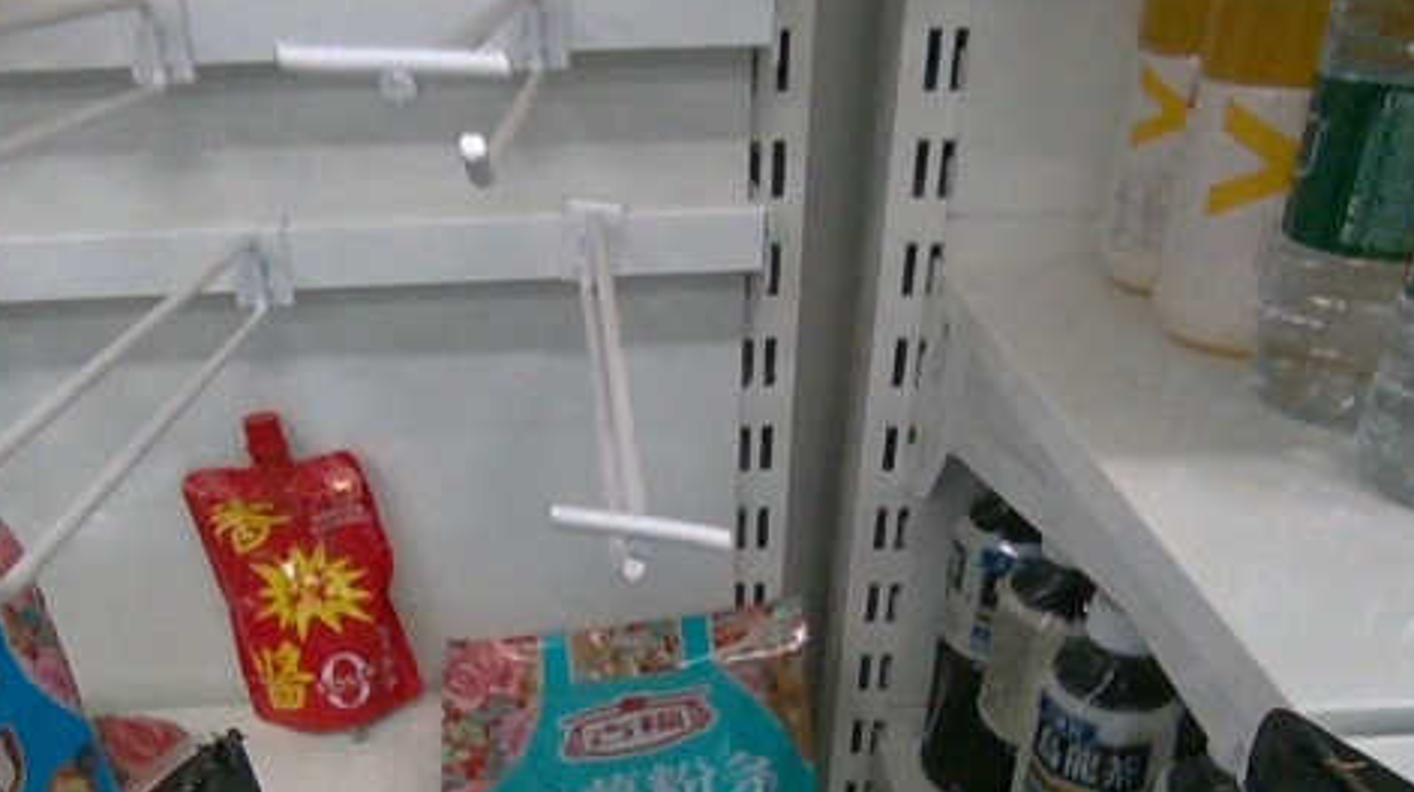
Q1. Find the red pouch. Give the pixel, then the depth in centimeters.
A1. x=301, y=580, 61.9 centimetres

